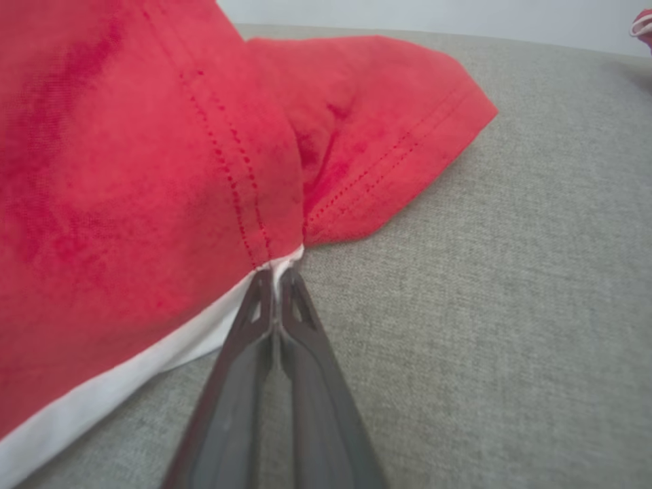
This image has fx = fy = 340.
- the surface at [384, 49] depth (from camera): 0.137 metres
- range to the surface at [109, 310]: 0.081 metres
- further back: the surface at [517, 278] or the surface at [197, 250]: The surface at [517, 278]
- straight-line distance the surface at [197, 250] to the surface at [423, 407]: 0.075 metres
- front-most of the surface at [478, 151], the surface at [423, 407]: The surface at [423, 407]
